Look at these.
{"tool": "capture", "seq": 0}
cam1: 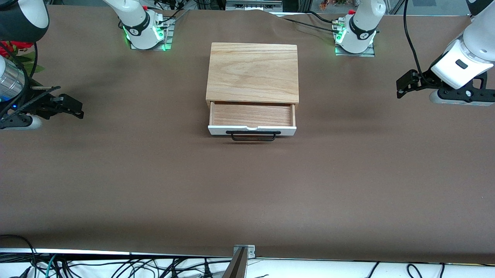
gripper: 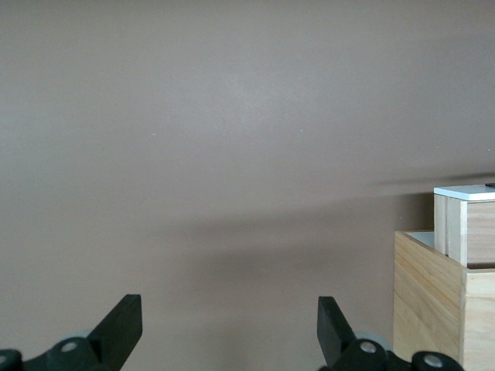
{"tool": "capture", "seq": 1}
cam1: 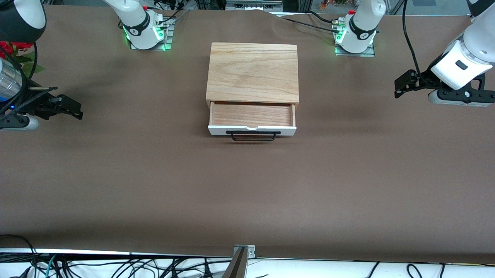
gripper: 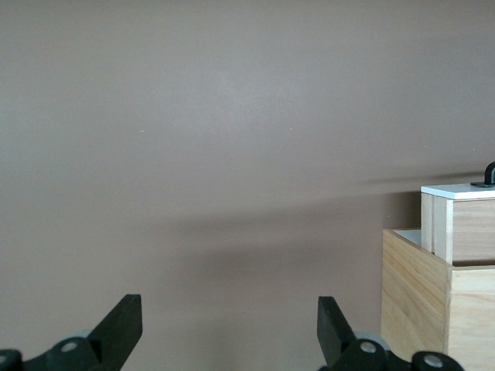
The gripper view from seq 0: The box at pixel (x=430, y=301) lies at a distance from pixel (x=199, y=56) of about 57 cm.
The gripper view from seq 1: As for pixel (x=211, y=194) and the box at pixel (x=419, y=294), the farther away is pixel (x=211, y=194).
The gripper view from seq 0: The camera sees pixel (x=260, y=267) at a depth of 60 cm.
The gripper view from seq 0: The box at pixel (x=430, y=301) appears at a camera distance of 46 cm.
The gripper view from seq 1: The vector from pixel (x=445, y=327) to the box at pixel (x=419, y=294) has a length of 7 cm.
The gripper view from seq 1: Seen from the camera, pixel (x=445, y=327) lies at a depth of 40 cm.
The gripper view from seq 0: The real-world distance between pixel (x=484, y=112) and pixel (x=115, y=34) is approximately 69 cm.
